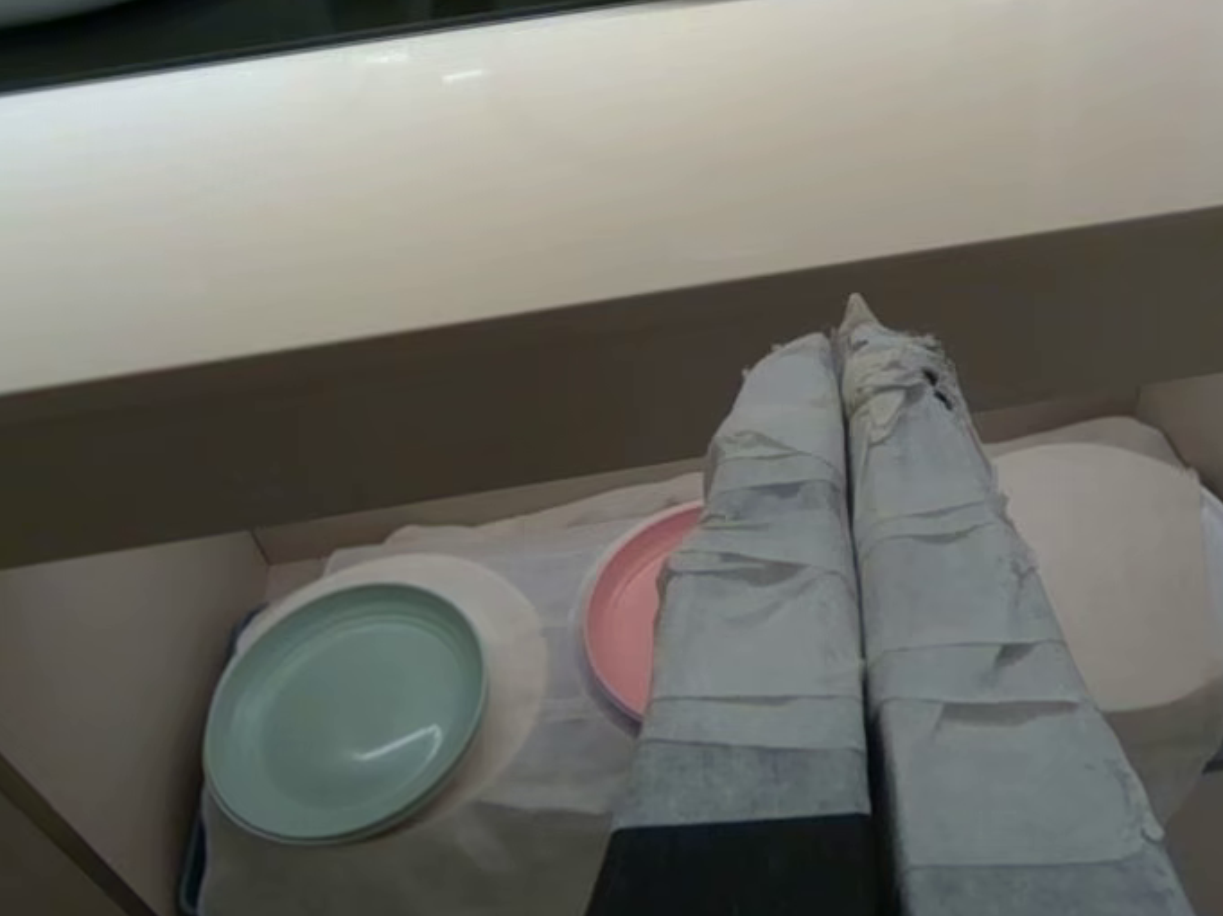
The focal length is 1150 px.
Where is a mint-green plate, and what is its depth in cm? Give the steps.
Pixel: (345, 715)
Edges: (212, 708), (479, 717)
Size in pixels = √((479 − 212)² + (717 − 708)²) = 267 px
Real size ≈ 18.9 cm
Distance = focal length × real size / size in pixels = 1150 × 18.9 / 267 = 81.4 cm
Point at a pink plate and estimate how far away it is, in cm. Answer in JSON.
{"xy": [624, 586], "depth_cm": 83.9}
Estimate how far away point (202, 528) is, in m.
0.48
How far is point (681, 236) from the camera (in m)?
0.46
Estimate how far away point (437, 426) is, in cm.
46.3
